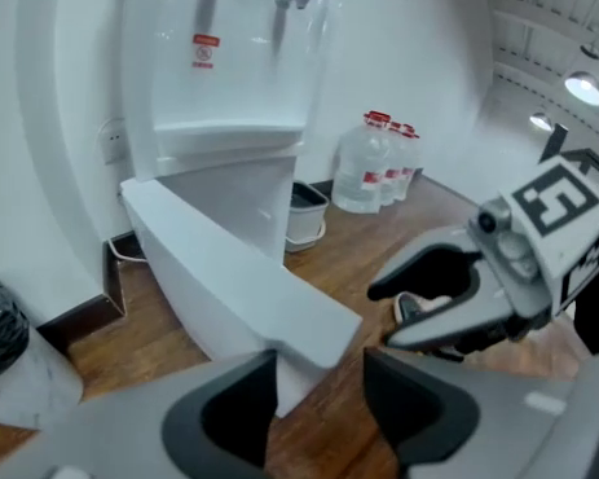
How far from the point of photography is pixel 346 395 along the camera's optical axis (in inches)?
13.91

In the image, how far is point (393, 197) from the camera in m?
1.314

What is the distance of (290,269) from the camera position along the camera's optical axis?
64.4 cm

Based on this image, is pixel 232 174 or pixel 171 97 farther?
pixel 232 174

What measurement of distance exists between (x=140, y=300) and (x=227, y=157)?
49.4 centimetres

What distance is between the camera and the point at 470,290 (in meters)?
0.115

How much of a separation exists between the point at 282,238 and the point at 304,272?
0.178 meters

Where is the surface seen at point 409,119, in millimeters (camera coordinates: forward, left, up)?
(1372, -903, 1014)

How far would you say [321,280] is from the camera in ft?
2.068

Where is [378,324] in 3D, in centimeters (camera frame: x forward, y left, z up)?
(52.5, -23.7, -25.2)

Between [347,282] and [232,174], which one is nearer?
[232,174]

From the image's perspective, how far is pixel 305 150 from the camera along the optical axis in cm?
35.6

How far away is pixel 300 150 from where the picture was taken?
0.347m

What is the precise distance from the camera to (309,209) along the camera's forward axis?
61.7cm

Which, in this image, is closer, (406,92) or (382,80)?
(382,80)

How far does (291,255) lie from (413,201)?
4.250ft

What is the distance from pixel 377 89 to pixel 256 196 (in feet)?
3.669

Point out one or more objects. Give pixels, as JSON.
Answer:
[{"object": "door", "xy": [225, 290]}]
